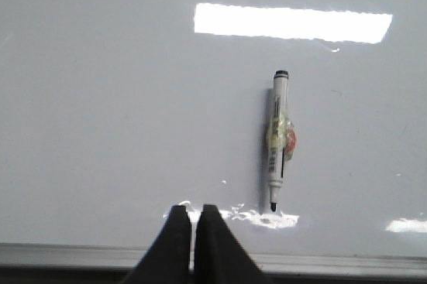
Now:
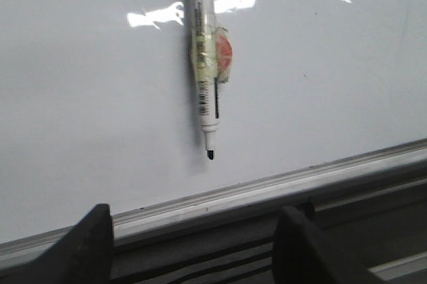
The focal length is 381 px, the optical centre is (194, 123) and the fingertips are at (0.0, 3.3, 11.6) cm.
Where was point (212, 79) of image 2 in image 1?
[281, 148]
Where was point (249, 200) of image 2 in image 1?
[299, 269]
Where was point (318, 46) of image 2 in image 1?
[360, 154]
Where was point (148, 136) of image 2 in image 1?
[225, 188]
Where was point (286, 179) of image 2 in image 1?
[332, 260]
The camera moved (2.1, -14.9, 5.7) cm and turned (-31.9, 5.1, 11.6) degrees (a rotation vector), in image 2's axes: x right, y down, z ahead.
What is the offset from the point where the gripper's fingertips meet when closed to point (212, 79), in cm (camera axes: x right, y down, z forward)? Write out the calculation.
In image 1: (281, 148)
Lens distortion: small
Corrected for the turn = (281, 148) rotated by (31.9, -5.1, -11.6) degrees = (235, -96)
Disparity in y = -96 - 79 = -175 px
Pixels from centre = -96 - 123 = -219 px
Depth = (focal length * move down - pixels from centre * move ahead) / disparity = (381 * (-14.9) - (-219) * 5.7) / (-175) = (-5676.9 - (-1248.3)) / (-175) = -4428.6 / (-175) = 25.3 cm
Right of the camera = (x - centre x) * depth / focal length = (212 - 194) * 25.3 / 381 = 1.2 cm
Down from the camera = (y - centre y) * depth / focal length = (79 - 123) * 25.3 / 381 = -2.9 cm
Offset = (right, down, depth) - fingertips = (1.2, -2.9, 25.3) - (0.0, 3.3, 11.6) = (1.2, -6.2, 13.7) cm
Would closing now pinch that exact spot? no
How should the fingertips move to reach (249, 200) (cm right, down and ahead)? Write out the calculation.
In image 1: (299, 269)
Lens distortion: small
Corrected for the turn = (299, 269) rotated by (31.9, -5.1, -11.6) degrees = (264, 31)
Disparity in y = 31 - 200 = -169 px
Pixels from centre = 31 - 123 = -92 px
Depth = (focal length * move down - pixels from centre * move ahead) / disparity = (381 * (-14.9) - (-92) * 5.7) / (-169) = (-5676.9 - (-524.4)) / (-169) = -5152.5 / (-169) = 30.5 cm
Right of the camera = (x - centre x) * depth / focal length = (249 - 194) * 30.5 / 381 = 4.4 cm
Down from the camera = (y - centre y) * depth / focal length = (200 - 123) * 30.5 / 381 = 6.2 cm
Offset = (right, down, depth) - fingertips = (4.4, 6.2, 30.5) - (0.0, 3.3, 11.6) = (4.4, 2.9, 18.9) cm
Would closing now pinch that exact spot? no
